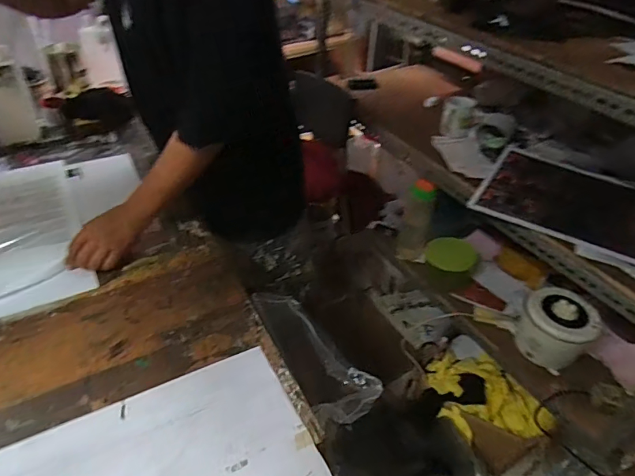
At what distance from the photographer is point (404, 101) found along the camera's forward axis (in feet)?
4.949

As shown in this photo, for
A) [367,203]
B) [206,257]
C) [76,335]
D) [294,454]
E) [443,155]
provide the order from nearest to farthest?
[294,454], [76,335], [206,257], [443,155], [367,203]

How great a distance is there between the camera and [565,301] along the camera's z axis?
3.622 feet

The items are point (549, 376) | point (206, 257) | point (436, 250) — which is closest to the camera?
point (206, 257)

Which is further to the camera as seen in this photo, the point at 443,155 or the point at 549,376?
the point at 443,155

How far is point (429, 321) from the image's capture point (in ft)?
5.599

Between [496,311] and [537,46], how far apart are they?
2.256ft

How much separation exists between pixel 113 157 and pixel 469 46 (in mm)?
890

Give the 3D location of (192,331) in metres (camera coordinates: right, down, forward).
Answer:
(-0.198, 0.148, 0.704)

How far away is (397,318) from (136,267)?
116.7cm

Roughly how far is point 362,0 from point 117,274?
1021 millimetres

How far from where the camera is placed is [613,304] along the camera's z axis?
2.957 feet

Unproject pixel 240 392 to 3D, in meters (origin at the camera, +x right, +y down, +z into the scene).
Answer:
(-0.106, 0.214, 0.618)

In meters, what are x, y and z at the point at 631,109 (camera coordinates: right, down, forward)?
(0.514, -0.211, 0.750)

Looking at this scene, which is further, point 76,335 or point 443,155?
point 443,155

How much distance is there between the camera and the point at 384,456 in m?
1.210

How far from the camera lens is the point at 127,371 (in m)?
0.646

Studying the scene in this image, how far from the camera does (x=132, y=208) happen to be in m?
0.763

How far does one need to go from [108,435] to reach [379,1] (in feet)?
3.984

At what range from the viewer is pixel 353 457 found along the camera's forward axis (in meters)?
1.231

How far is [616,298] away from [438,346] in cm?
62.8

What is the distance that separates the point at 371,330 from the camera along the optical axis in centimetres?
178.7

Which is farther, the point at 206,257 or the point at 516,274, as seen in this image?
the point at 516,274
